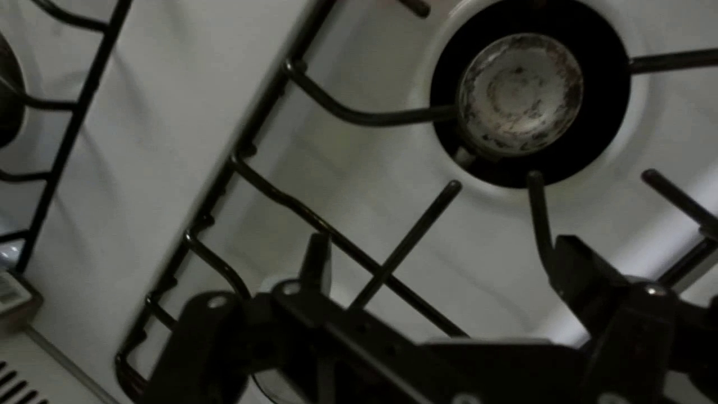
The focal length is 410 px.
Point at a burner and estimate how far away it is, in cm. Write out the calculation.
Pixel: (532, 69)
Edges: (431, 93), (629, 93)
Size in pixels = 629 − 431 = 198 px
Actual size ≈ 10.1 cm
Depth = focal length × actual size / size in pixels = 410 × 10.1 / 198 = 20.9 cm
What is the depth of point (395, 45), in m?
0.232
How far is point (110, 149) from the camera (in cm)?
27.1
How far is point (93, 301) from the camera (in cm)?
30.7
